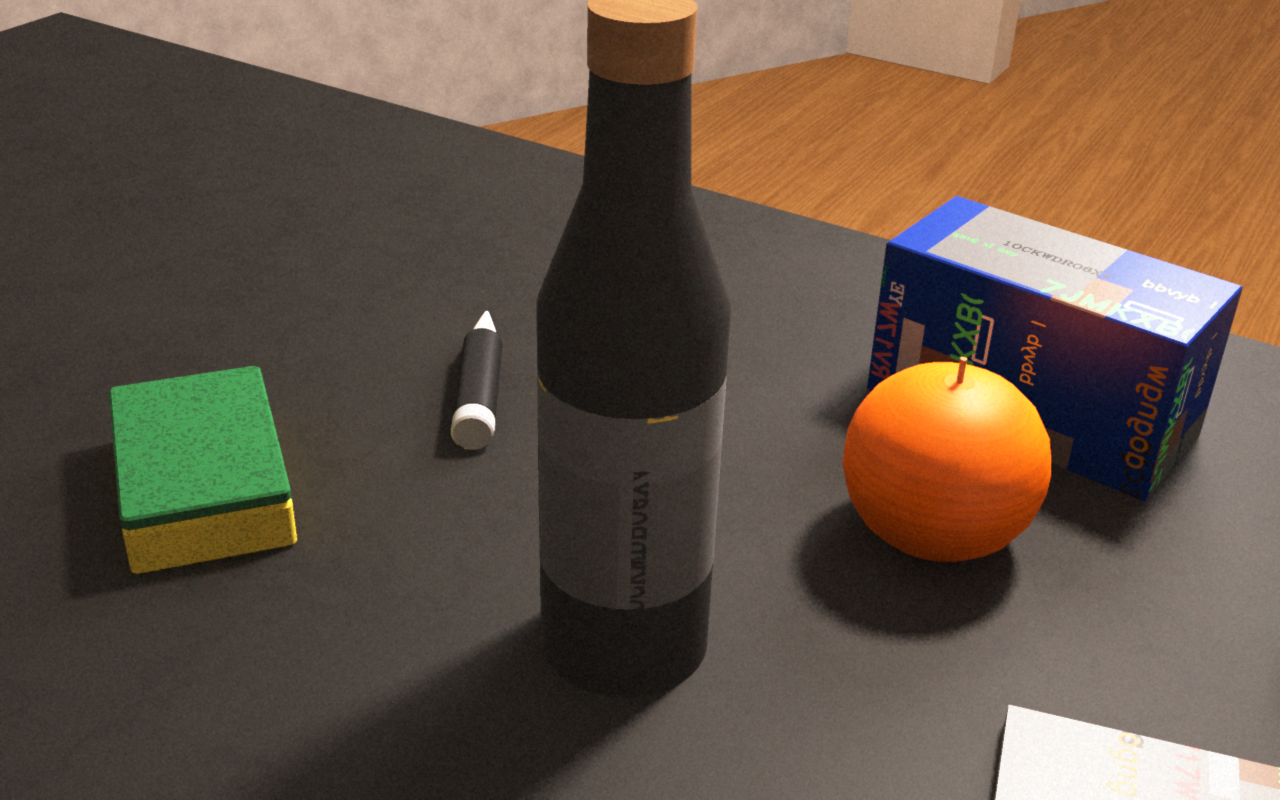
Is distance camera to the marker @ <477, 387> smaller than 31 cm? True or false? False.
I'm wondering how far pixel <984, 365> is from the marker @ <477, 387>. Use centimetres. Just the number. 21.8
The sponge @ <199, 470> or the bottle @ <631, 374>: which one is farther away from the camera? sponge
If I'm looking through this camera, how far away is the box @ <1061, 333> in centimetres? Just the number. 58.7
